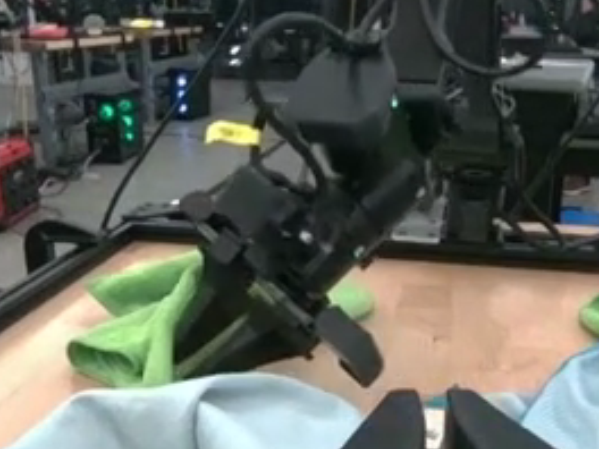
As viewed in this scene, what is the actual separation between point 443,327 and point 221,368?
20.2 centimetres

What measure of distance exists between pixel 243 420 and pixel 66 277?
1.383 feet

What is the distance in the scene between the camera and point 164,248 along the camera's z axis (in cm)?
79.1

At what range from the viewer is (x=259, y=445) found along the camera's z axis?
293 millimetres

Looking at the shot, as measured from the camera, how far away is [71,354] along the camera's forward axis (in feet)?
1.73

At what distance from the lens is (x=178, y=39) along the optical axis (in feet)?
16.11

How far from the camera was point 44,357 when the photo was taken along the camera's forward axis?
21.68 inches

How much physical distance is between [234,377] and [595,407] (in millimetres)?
223

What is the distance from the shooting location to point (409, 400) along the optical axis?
0.10 meters

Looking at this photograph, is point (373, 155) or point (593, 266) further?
point (593, 266)

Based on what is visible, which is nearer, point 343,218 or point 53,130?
point 343,218

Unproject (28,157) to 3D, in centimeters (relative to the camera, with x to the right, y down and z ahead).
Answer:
(-135.4, -32.5, 388.5)

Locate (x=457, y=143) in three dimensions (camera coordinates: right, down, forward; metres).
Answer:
(0.155, -0.078, 0.717)

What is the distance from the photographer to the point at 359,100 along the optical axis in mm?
429

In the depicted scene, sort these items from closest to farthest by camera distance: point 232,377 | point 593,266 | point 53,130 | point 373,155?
1. point 232,377
2. point 373,155
3. point 593,266
4. point 53,130

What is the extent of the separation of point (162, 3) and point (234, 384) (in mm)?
4862

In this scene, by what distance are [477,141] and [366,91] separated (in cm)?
30.5

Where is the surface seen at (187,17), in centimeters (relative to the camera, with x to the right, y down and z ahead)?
(-69.5, -129.9, 488.3)

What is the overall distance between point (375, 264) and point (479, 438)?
662mm

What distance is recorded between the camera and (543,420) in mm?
416

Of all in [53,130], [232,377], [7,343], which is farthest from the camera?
[53,130]

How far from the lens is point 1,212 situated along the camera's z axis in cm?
365.4

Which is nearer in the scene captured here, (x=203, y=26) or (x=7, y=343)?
(x=7, y=343)
